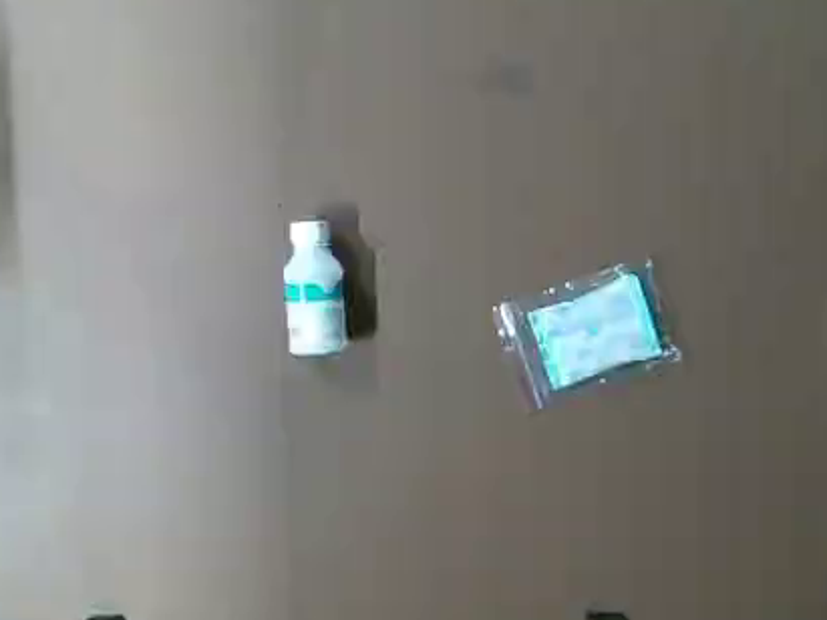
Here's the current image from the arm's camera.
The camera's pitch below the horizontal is 84°.
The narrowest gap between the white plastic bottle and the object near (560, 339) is 11.6 centimetres.
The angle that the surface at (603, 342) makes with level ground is 0°.
